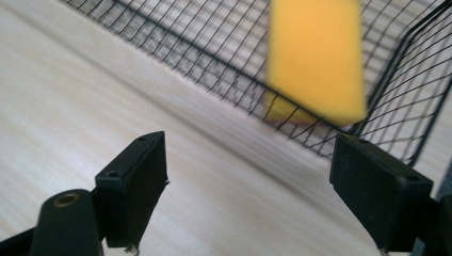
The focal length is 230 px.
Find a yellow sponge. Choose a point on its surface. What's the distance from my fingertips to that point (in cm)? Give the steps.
Where the fingertips would meet: pixel (243, 141), depth ~ 11.2 cm
Yellow sponge: pixel (315, 72), depth ~ 16.8 cm
Ahead = object depth - fingertip depth = 16.8 - 11.2 = 5.6 cm
Right of the fingertips ~ 5.6 cm
Down from the fingertips ~ -4.7 cm
Total distance = sqrt(ahead**2 + right**2 + down**2) = sqrt(5.6**2 + 5.6**2 + (-4.7)**2) = 9.2 cm
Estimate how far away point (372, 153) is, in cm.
7.7
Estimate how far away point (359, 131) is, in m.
0.19
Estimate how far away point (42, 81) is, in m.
0.21
